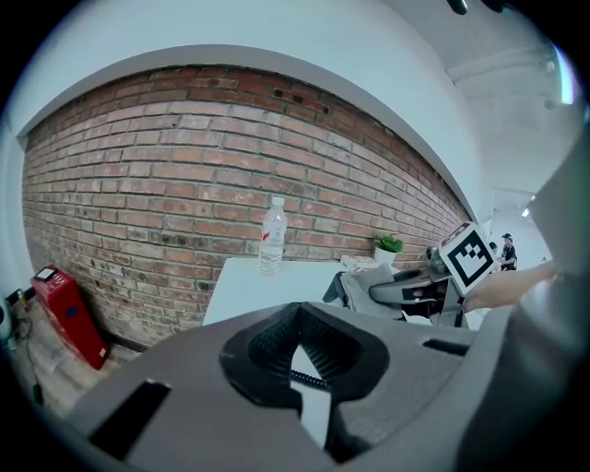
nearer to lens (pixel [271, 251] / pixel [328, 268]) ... Pixel [271, 251].
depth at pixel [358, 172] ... 21 in.
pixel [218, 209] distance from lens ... 17 in.
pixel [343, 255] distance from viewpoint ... 24 in.
